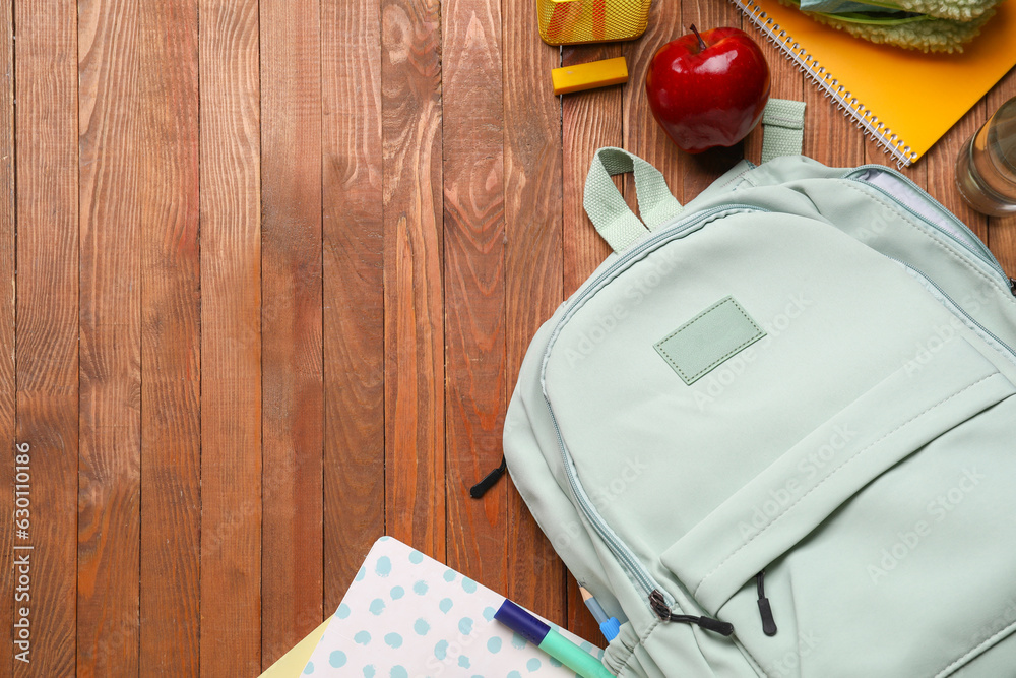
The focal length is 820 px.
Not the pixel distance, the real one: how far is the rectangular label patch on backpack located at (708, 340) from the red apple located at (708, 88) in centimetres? 16 centimetres.
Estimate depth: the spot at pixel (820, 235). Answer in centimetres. 51 centimetres.
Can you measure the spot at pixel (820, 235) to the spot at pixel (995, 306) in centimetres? 12 centimetres.
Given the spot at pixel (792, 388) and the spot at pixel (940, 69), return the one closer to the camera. The spot at pixel (792, 388).
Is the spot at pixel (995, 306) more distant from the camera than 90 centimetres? No.
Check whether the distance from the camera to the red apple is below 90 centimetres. Yes.
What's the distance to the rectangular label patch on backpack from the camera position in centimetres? 50 centimetres.
